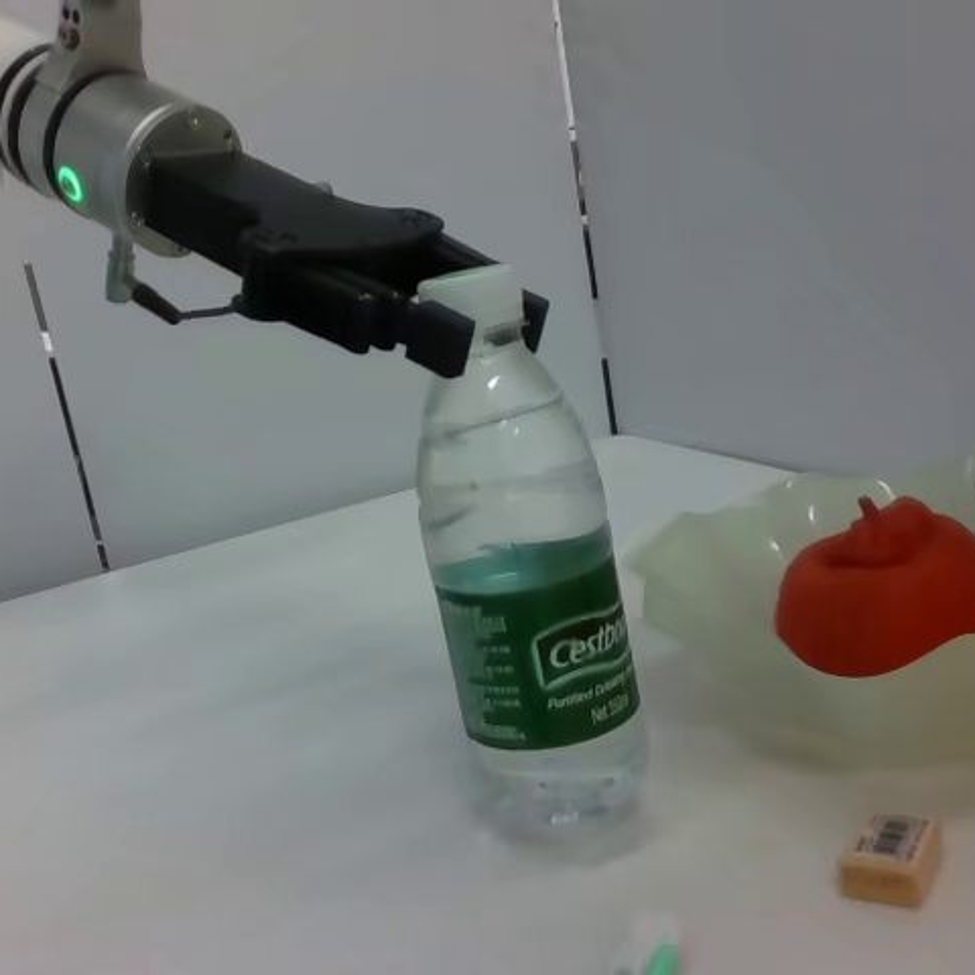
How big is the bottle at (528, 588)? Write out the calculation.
True size ≈ 19.3 cm
Edges: (465, 273), (577, 833)
Size in the image = √((577 - 465)² + (833 - 273)²) = 571 px
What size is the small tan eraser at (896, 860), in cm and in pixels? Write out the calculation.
True size ≈ 2.7 cm
Edges: (844, 855), (939, 865)
Size in the image = √((939 - 844)² + (865 - 855)²) = 96 px
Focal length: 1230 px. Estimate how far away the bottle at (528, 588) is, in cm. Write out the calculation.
Distance from the camera = focal length · true size / size in the image = 1230 · 19.3 / 571 = 41.6 cm
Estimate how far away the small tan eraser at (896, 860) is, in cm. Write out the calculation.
Distance from the camera = focal length · true size / size in the image = 1230 · 2.7 / 96 = 34.6 cm
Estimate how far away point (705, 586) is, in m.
0.516
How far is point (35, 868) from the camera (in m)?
0.463
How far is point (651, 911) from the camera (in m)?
0.369
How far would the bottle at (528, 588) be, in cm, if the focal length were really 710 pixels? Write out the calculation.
Distance from the camera = focal length · true size / size in the image = 710 · 19.3 / 571 = 24.0 cm
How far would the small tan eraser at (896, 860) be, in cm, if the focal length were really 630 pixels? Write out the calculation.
Distance from the camera = focal length · true size / size in the image = 630 · 2.7 / 96 = 17.7 cm
